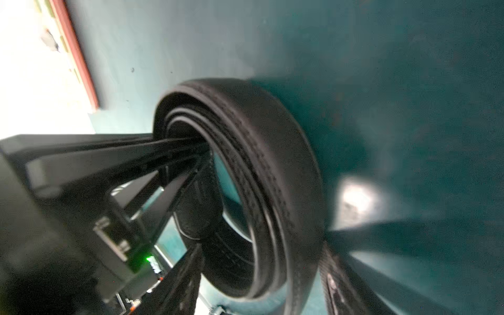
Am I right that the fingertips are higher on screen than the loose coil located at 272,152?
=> Nope
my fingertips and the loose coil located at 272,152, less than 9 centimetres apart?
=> Yep
